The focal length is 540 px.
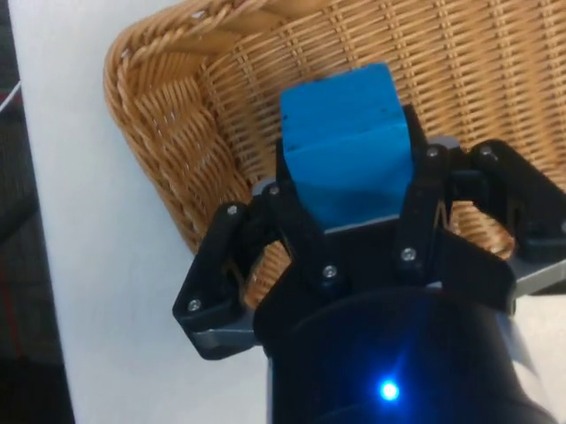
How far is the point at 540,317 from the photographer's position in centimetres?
38.4

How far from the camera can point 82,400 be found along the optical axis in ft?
1.50

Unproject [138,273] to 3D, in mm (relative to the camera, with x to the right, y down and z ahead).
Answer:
(-106, 38, 391)

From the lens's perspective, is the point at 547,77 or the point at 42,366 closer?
the point at 547,77

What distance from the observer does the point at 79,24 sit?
0.31 meters

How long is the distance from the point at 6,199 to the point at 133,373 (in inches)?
41.37

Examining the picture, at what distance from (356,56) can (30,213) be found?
2.182 ft

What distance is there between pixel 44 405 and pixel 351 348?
5.239 feet

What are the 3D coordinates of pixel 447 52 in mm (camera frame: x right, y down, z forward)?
(87, -91, 290)

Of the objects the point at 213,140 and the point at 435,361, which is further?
the point at 213,140

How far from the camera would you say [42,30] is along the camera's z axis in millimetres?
316

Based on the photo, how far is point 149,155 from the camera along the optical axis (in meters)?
0.28

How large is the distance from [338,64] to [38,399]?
1.51 m

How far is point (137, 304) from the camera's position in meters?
0.41

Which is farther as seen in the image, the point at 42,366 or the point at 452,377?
the point at 42,366

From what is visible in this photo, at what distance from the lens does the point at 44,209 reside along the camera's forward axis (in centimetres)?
37.2

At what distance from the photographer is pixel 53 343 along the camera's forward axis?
152.5 cm
